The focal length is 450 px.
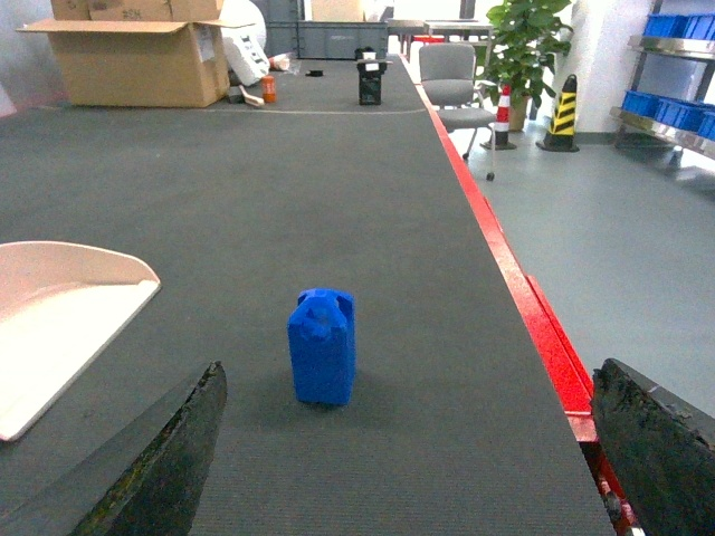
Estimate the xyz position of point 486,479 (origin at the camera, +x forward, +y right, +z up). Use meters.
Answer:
(0.312, 0.085, -0.143)

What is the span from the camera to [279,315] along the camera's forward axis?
1.577 feet

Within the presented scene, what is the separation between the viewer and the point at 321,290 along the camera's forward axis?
341 millimetres

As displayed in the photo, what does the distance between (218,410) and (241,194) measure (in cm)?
75.4

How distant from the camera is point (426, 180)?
34.37 inches

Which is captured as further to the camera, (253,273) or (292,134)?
(292,134)

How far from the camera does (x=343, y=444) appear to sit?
336mm

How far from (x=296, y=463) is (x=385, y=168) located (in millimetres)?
715

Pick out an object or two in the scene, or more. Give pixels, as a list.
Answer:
- potted plant (523, 40)
- big open cardboard box (141, 61)
- grey office chair (453, 85)

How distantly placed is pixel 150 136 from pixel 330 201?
63.7cm

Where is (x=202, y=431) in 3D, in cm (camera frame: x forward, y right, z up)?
(8.7, -3.2, -3.0)

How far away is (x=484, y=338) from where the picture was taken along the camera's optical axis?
0.446m

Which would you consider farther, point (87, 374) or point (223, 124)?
point (223, 124)

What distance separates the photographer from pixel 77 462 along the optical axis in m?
0.322

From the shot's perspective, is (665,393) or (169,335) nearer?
(665,393)

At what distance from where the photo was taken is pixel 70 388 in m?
0.384

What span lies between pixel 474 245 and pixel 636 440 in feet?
1.850

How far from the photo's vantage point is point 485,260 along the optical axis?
0.593m
